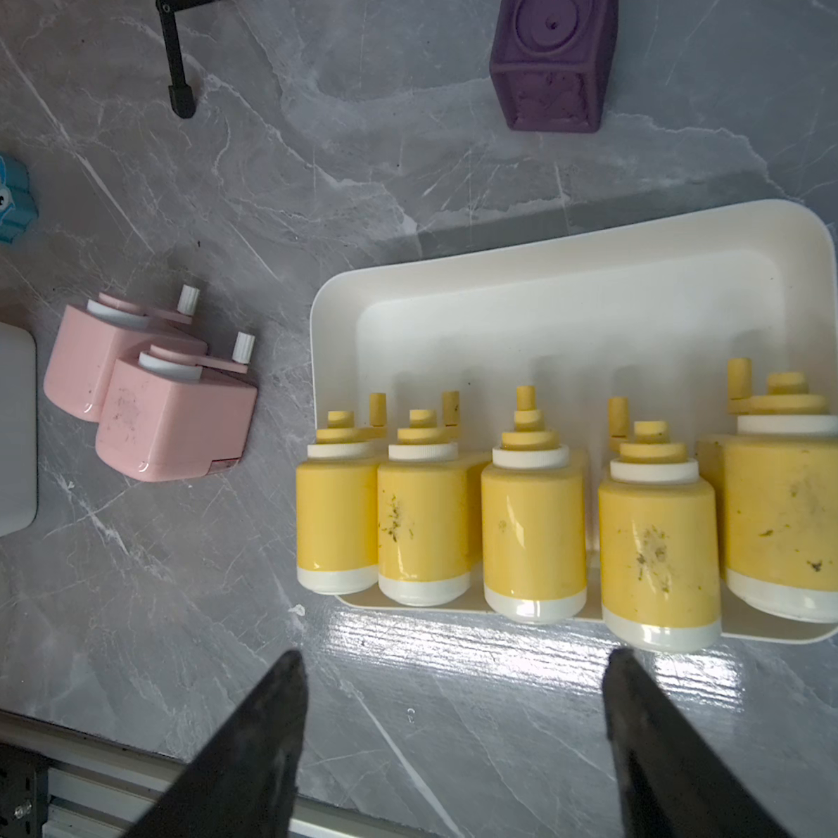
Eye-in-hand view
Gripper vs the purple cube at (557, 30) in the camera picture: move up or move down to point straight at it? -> up
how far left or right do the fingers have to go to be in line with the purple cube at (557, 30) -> 4.8 centimeters to the right
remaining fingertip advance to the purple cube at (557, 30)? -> 22.5 centimeters
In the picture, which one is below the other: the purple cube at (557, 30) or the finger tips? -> the finger tips
